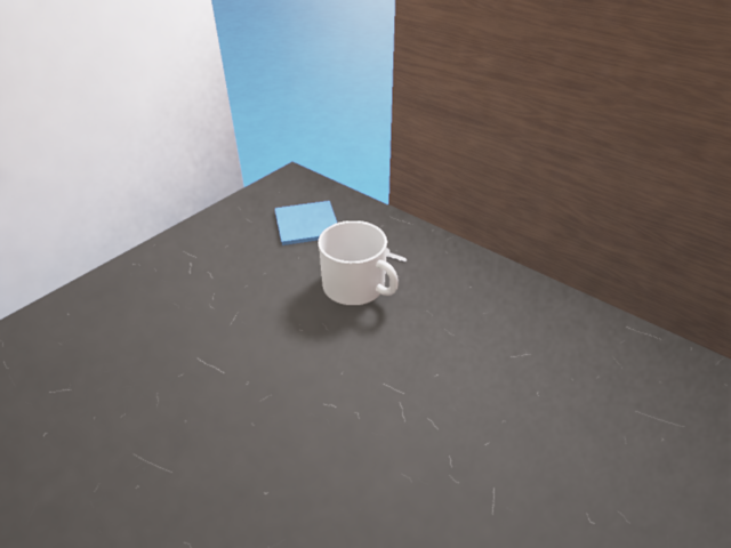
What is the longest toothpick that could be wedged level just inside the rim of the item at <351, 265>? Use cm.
8
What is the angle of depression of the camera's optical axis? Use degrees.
41
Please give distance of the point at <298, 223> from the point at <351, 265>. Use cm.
21
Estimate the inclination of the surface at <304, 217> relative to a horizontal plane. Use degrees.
0
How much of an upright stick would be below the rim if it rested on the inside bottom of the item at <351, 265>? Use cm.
7
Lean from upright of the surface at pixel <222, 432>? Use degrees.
90
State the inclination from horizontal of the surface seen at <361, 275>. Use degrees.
90
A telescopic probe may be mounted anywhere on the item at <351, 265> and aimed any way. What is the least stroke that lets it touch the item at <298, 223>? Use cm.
7
